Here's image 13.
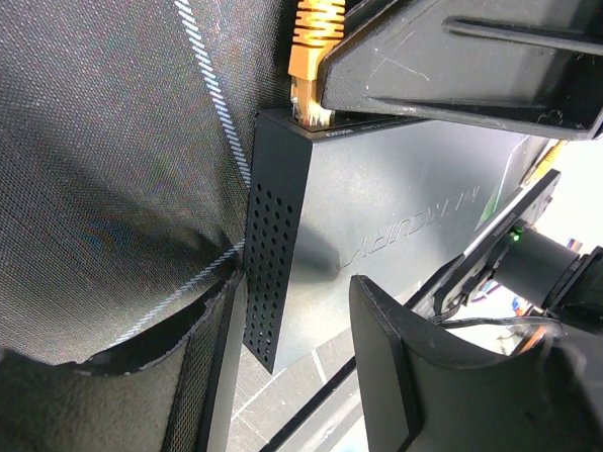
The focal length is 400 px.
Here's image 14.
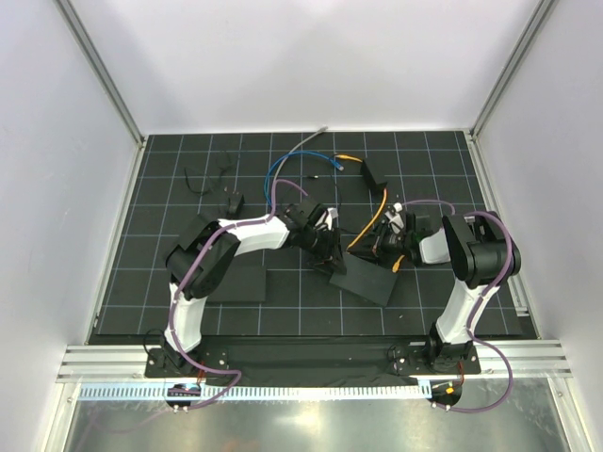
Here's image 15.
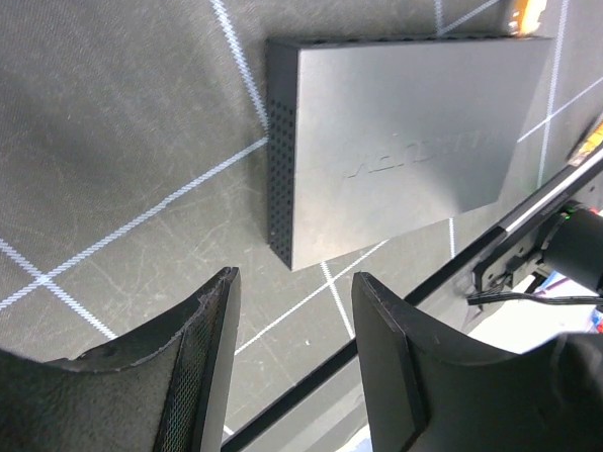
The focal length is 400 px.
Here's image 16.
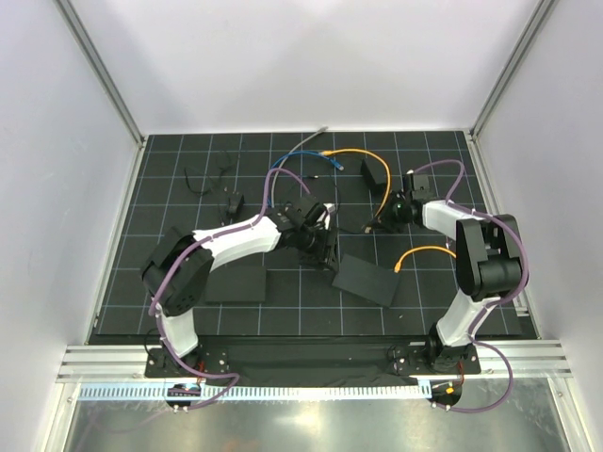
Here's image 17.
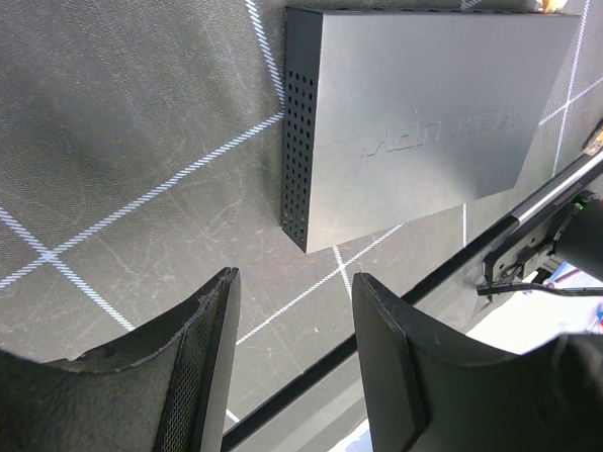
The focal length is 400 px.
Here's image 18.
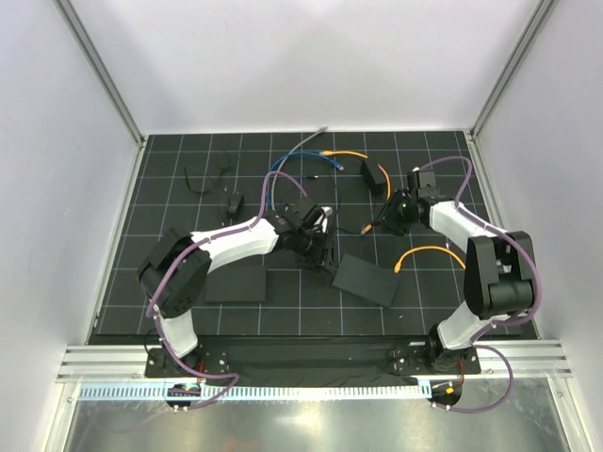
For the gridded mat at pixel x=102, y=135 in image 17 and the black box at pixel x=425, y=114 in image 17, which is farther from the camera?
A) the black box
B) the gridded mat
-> A) the black box
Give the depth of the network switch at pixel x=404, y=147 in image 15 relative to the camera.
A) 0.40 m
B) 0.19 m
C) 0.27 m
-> B) 0.19 m
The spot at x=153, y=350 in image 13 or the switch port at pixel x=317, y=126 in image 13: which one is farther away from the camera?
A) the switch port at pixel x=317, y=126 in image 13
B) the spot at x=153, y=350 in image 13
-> A) the switch port at pixel x=317, y=126 in image 13
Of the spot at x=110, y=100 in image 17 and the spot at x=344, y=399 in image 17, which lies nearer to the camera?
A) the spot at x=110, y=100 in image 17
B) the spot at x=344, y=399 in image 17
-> A) the spot at x=110, y=100 in image 17
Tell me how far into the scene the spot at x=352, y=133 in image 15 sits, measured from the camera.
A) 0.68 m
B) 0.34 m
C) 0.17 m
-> C) 0.17 m
